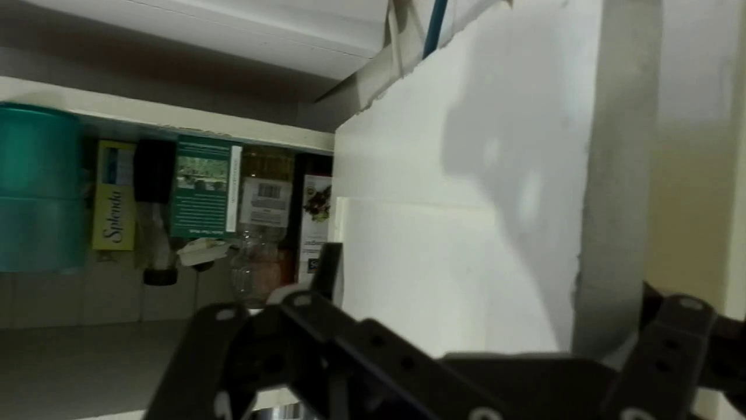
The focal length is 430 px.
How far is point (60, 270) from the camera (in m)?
0.379
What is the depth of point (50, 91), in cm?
37.6
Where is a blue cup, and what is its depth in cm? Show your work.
Position in the image: (38, 192)
Edges: (44, 108), (44, 271)
Span in the image = 271 - 108 = 163 px
Physical span ≈ 14.2 cm
Distance from the camera = focal length · physical span / span in the image = 430 · 14.2 / 163 = 37.5 cm
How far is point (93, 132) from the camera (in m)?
0.486
